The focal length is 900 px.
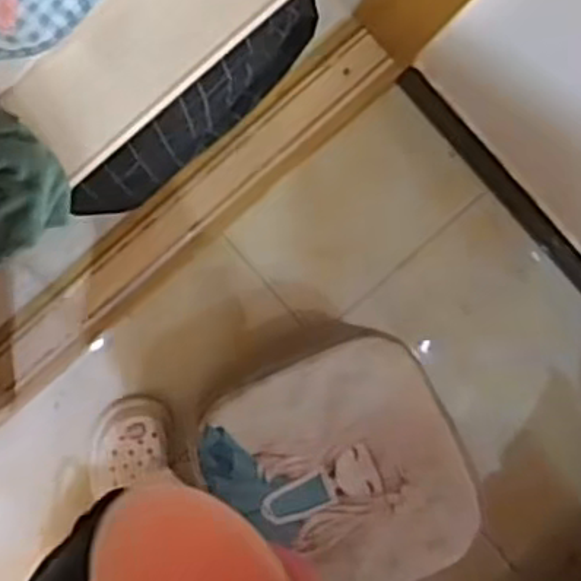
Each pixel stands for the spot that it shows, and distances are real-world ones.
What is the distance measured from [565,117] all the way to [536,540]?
57.1cm

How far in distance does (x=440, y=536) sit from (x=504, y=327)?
37.2 centimetres

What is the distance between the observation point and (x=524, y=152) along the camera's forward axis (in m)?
1.097

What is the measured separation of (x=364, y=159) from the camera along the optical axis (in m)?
1.243

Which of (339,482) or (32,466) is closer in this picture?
(339,482)

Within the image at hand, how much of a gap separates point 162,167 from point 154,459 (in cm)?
38.0

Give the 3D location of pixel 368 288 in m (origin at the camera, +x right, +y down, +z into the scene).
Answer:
(0.106, -0.003, 1.289)

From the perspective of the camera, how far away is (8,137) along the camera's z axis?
2.106 ft

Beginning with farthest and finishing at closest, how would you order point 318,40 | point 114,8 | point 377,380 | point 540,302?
1. point 540,302
2. point 318,40
3. point 377,380
4. point 114,8

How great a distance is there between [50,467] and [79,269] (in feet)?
0.935

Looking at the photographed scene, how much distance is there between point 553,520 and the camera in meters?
1.251

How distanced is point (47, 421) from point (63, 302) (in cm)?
19.4

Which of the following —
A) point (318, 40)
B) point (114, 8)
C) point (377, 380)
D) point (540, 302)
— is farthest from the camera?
point (540, 302)

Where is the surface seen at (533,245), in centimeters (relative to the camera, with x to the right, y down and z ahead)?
(30.2, -5.7, 118.7)

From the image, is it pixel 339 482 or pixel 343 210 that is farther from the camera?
pixel 343 210

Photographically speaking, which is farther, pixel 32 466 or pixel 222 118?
pixel 32 466

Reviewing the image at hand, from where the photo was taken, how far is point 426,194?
1.228 metres

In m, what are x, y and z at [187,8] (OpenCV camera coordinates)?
(-0.078, -0.214, 0.674)

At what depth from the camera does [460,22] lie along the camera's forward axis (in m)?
1.025

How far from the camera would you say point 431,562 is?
0.945 metres

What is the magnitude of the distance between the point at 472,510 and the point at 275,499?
0.200 metres

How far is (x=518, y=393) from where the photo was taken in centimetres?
124.7

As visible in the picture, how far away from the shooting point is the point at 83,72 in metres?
0.673
